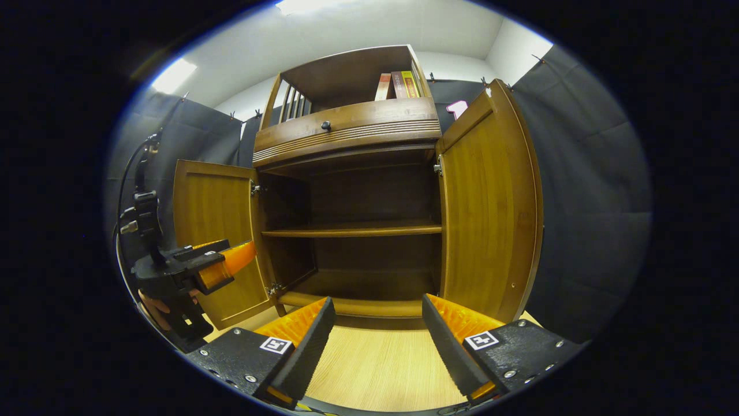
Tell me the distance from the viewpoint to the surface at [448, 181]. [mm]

356 mm.

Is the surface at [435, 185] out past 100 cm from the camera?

No.

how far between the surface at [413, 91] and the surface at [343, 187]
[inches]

22.8 in.

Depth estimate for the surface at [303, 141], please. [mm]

470 mm.

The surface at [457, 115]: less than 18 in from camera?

No.

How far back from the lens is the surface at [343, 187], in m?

0.868 m.

